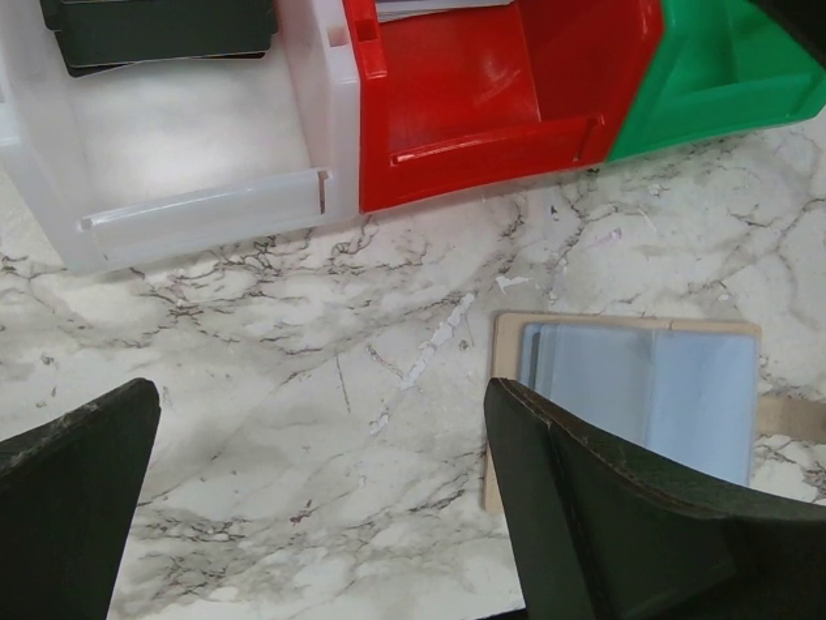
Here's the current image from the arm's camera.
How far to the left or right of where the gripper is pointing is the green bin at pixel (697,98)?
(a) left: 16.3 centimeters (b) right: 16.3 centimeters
(b)
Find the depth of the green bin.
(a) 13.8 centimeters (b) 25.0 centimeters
(b)
